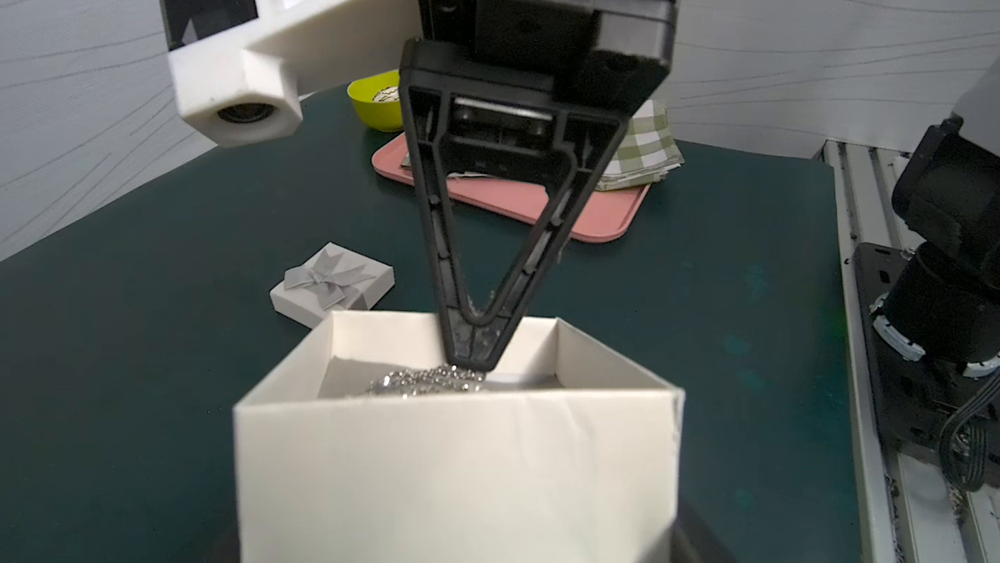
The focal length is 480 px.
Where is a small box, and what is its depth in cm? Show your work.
Position in the image: (503, 493)
Edges: (236, 465), (679, 448)
Size in the image = √((679 − 236)² + (465 − 448)²) = 443 px
Actual size ≈ 6.7 cm
Distance from the camera = focal length × actual size / size in the image = 480 × 6.7 / 443 = 7.3 cm
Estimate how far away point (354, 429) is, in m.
0.07
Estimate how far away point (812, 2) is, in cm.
51.1
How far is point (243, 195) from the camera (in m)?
0.55
